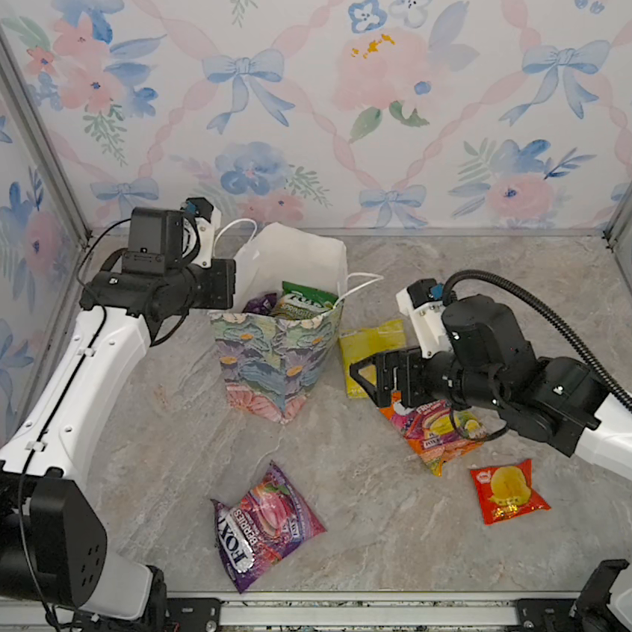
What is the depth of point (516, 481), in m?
0.863
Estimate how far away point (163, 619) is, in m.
0.692
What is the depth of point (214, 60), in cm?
97.0
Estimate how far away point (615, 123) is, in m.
1.064
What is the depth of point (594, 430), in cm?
49.5
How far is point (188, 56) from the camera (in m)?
0.960
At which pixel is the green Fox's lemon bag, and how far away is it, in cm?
(296, 299), 96.2 cm
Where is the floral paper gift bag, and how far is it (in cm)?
(270, 367), 84.6 cm
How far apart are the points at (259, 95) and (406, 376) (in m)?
0.633
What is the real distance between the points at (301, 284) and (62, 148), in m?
0.558
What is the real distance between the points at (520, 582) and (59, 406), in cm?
68.3
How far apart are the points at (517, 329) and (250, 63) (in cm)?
68.3
